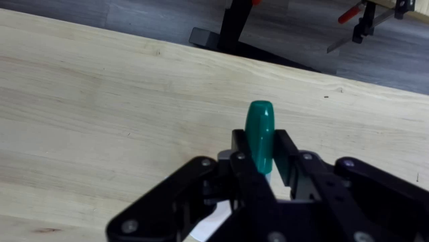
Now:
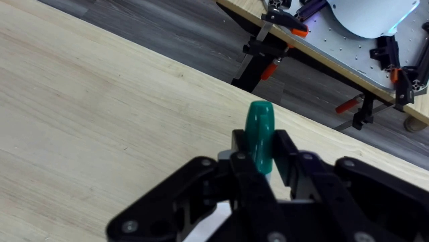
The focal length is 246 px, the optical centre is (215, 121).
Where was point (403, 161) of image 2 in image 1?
[386, 88]
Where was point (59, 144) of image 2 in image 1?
[77, 142]
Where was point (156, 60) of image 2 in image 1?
[131, 43]
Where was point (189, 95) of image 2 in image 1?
[170, 72]
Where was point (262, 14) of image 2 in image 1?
out of view
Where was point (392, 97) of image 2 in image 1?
[394, 4]
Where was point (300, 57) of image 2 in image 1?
out of view
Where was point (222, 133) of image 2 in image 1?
[207, 101]
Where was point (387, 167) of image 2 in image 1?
[368, 98]
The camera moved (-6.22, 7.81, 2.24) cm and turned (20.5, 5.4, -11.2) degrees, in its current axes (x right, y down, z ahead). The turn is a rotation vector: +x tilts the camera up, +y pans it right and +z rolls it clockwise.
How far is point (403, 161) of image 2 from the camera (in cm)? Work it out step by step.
In image 1: (386, 88)
Lens distortion: small
With the camera's turn undone = (386, 88) rotated by (-20.5, -5.4, 11.2) degrees = (354, 208)
Shift in x = 354 − 403 = -49 px
Pixels from centre = 354 − 215 = 139 px
Depth = (focal length × move right − pixels from centre × move ahead) ÷ shift = (246 × (-6.22) − 139 × 2.24) ÷ (-49) = (-1530.12 − 311.36) ÷ (-49) = -1841.48 ÷ (-49) = 37.6 cm
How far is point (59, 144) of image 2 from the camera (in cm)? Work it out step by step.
In image 1: (77, 142)
Lens distortion: small
With the camera's turn undone = (77, 142) rotated by (-20.5, -5.4, 11.2) degrees = (20, 206)
Shift in y = 206 − 144 = 62 px
Pixels from centre = 206 − 121 = 85 px
Depth = (focal length × move down − pixels from centre × move ahead) ÷ shift = (246 × 7.81 − 85 × 2.24) ÷ 62 = (1921.26 − 190.4) ÷ 62 = 1730.86 ÷ 62 = 27.9 cm
